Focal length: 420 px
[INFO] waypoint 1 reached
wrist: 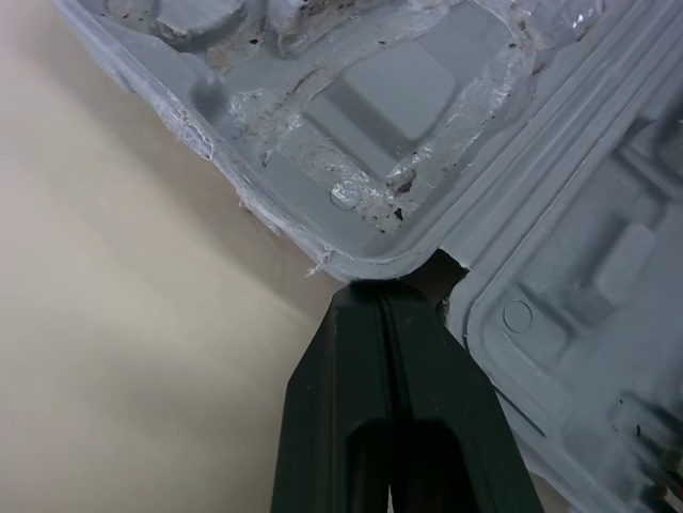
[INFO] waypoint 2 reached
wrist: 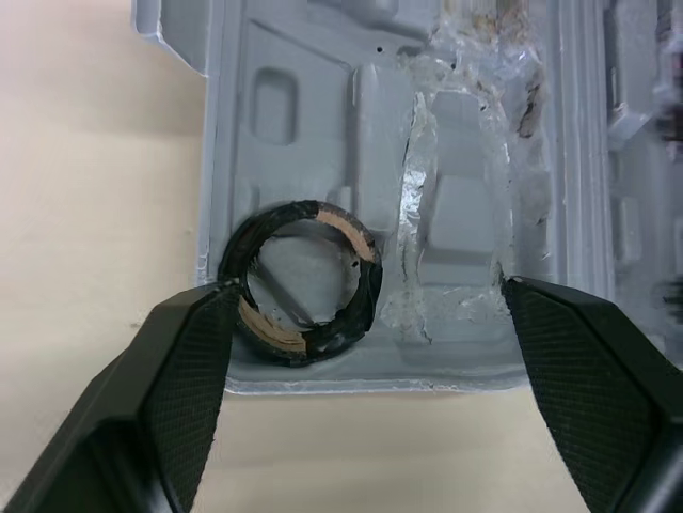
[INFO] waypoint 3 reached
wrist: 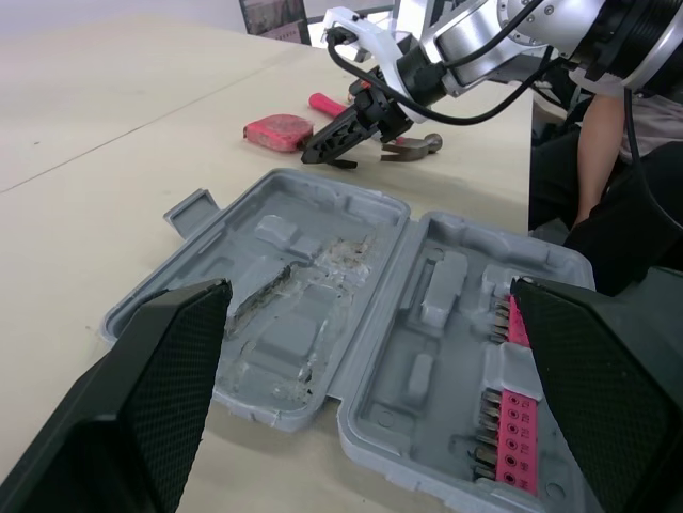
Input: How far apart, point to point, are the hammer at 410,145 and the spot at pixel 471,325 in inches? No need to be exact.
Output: 9 inches
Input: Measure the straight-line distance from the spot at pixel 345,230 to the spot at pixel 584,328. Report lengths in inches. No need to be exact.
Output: My estimate is 9 inches.
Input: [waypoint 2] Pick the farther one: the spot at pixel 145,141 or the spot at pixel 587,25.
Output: The farther one is the spot at pixel 587,25.
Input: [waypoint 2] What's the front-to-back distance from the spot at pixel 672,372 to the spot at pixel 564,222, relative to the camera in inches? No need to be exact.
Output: Something like 4 inches.
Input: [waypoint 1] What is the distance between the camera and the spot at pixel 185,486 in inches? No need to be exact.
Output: Looks like 4 inches.
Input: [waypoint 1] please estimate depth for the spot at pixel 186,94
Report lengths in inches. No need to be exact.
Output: That's 4 inches.
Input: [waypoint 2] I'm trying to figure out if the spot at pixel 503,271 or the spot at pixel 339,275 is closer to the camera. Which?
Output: The spot at pixel 339,275 is closer.
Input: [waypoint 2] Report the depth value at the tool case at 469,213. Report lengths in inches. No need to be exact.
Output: It's about 6 inches away.
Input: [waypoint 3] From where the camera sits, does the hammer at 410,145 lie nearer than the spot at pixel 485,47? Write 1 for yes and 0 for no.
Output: 0
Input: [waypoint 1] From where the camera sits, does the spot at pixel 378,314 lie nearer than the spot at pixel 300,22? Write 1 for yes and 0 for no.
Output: 1
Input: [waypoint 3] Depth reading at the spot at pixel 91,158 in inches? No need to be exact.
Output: The spot at pixel 91,158 sits about 15 inches away.
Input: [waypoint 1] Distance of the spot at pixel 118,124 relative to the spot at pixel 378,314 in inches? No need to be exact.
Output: Looks like 4 inches.
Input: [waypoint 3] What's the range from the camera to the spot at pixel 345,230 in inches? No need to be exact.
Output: Close to 12 inches.
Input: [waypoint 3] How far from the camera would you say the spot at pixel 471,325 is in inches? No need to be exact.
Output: Estimated at 10 inches.
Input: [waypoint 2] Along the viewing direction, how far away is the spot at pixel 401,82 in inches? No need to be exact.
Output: Estimated at 6 inches.
